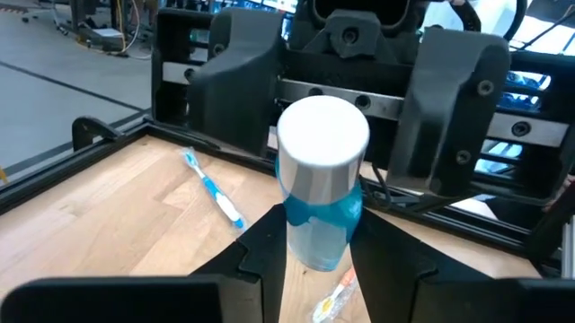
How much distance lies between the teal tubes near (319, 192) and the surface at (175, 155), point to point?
Looks like 47.0 cm.
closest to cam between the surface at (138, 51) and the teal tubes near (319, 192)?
I'd say the teal tubes near (319, 192).
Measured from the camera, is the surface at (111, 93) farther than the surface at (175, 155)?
Yep.
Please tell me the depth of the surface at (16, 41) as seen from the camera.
That's 325.7 cm.
